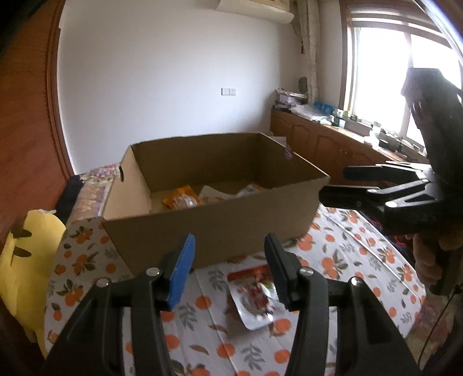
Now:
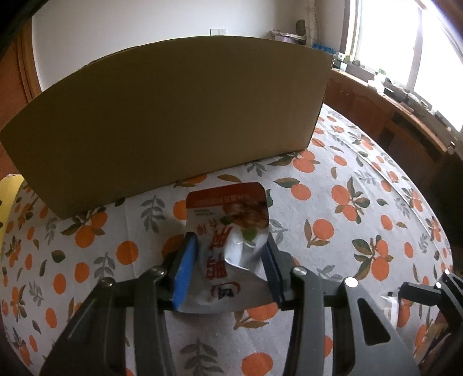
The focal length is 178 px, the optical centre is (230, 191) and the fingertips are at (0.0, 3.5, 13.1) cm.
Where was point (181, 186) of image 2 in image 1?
[231, 262]
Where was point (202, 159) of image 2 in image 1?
[242, 247]
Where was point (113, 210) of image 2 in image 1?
[188, 276]
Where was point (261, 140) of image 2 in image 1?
[280, 235]
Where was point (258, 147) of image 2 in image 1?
[276, 238]
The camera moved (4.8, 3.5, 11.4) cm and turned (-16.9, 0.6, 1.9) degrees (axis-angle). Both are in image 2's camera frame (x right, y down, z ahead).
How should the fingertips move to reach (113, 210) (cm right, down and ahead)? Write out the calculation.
In image 1: (188, 276)
Lens distortion: too large to triangulate
Depth: about 14.1 cm
Right of the camera: about -11.1 cm
Down from the camera: about 1.8 cm
From the fingertips = (right, down, depth) - fingertips = (-11.1, 1.8, 14.1) - (0.0, 3.5, 13.1) = (-11.1, -1.7, 1.0) cm
Between the fingers? no
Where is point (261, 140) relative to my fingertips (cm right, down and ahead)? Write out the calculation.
In image 1: (280, 235)
Lens distortion: too large to triangulate
Depth: about 16.4 cm
Right of the camera: about 3.0 cm
Down from the camera: about -4.9 cm
From the fingertips = (right, down, depth) - fingertips = (3.0, -4.9, 16.4) - (0.0, 3.5, 13.1) = (3.0, -8.4, 3.3) cm
Between the fingers? no
